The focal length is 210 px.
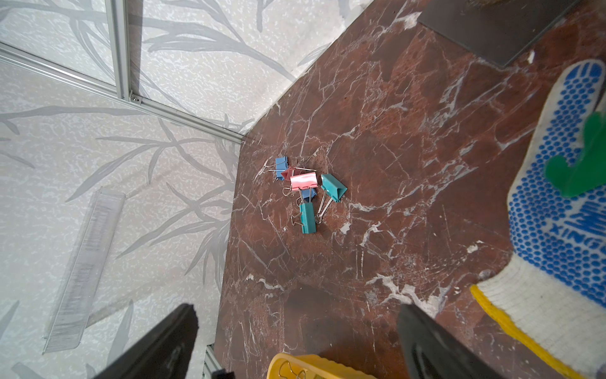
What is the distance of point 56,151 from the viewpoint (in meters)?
0.60

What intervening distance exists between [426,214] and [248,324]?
47.9cm

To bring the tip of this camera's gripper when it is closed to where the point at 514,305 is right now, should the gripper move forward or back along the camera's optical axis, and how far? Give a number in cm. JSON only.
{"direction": "forward", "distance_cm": 7.1}

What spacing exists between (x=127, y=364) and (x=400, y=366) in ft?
0.88

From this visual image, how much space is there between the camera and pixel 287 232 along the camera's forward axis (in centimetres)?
45.7

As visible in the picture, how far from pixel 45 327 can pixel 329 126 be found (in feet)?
2.72

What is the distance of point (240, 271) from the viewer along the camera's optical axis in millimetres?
623

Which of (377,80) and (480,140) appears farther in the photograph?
(377,80)

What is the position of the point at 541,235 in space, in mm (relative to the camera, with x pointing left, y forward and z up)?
(-183, 159, -31)

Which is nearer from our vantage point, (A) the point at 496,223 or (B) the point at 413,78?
(A) the point at 496,223

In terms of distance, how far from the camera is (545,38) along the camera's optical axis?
0.19 m

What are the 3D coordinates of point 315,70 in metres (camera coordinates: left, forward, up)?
(-0.045, 0.491, 0.258)

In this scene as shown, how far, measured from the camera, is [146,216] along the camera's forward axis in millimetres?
692

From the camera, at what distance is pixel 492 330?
0.586ft

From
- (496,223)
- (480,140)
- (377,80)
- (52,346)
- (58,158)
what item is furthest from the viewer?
(58,158)

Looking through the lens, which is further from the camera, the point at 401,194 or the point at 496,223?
the point at 401,194

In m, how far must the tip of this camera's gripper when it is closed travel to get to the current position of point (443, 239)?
0.20

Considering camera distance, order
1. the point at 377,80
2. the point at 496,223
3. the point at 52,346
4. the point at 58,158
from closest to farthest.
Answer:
the point at 496,223 < the point at 377,80 < the point at 52,346 < the point at 58,158

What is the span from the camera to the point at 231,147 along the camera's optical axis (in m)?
0.89

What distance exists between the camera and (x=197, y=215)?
778 millimetres

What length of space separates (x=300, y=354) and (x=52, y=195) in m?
0.75

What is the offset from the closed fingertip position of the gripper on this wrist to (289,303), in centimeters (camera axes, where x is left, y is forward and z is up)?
(1.3, 31.3, -15.1)

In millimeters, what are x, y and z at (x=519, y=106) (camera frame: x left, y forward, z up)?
(-201, 191, 70)

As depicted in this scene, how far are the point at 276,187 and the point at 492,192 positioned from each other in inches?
16.27

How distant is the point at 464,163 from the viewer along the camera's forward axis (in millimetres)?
218

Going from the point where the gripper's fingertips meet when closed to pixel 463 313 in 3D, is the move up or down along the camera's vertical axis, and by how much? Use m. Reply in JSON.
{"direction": "down", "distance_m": 0.054}

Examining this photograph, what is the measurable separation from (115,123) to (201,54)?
380 mm
